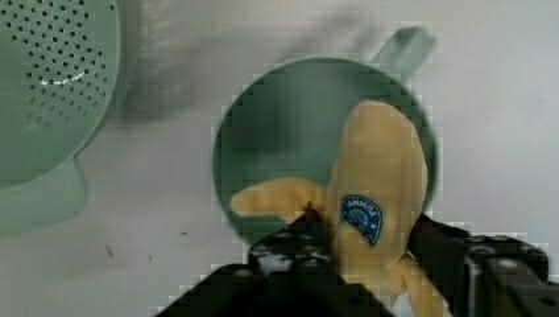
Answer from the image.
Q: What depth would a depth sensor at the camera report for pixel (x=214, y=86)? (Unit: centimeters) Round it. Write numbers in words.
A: twenty-nine centimetres
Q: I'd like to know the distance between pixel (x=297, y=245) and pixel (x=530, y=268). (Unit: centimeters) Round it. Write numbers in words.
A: seven centimetres
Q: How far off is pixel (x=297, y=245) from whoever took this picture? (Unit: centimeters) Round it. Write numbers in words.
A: thirteen centimetres
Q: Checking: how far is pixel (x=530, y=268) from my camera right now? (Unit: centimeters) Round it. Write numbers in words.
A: eleven centimetres
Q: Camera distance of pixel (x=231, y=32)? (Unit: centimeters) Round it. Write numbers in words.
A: thirty centimetres
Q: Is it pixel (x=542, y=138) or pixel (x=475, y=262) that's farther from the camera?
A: pixel (x=542, y=138)
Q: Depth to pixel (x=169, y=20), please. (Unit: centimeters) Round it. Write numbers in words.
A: thirty centimetres
